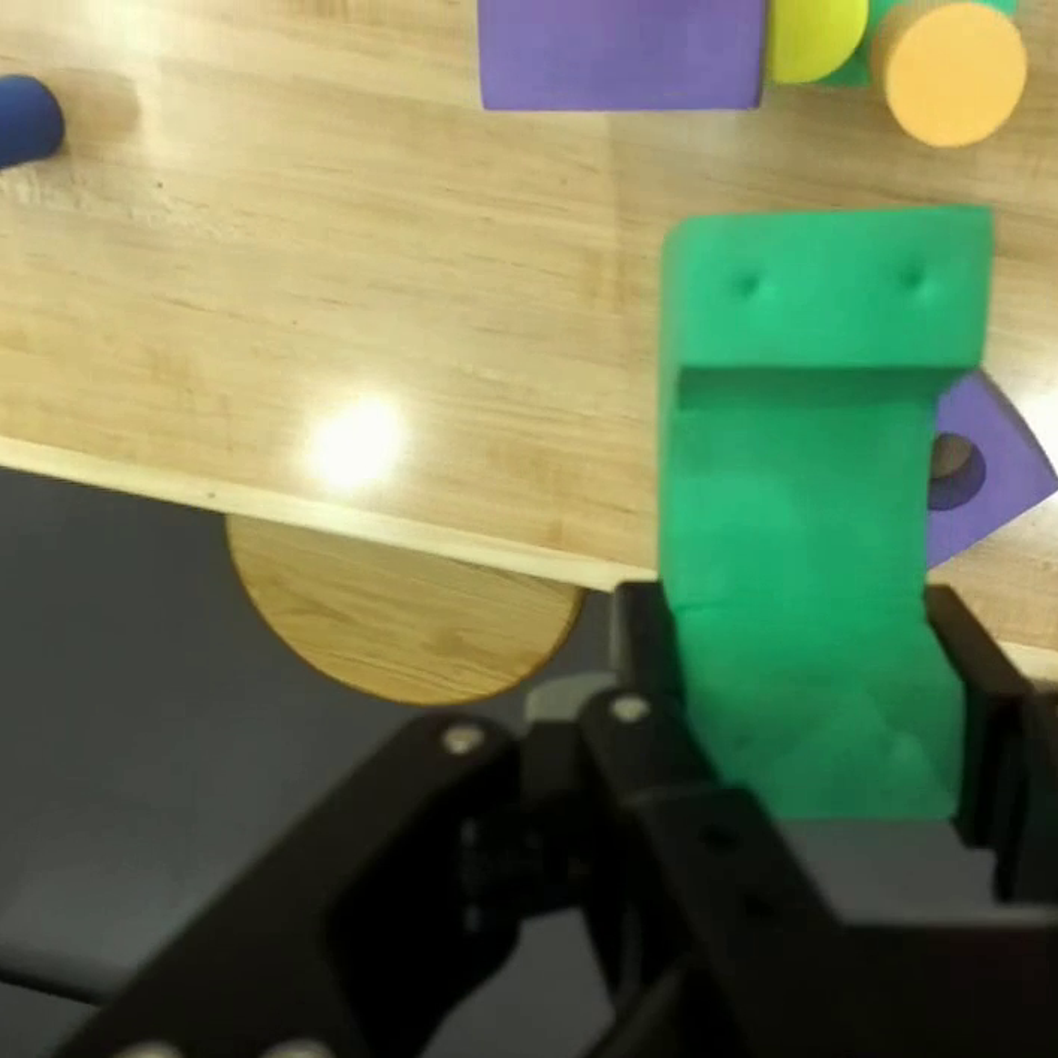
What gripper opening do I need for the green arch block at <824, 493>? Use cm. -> 3.8
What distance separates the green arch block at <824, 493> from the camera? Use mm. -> 153
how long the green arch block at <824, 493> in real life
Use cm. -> 7.7
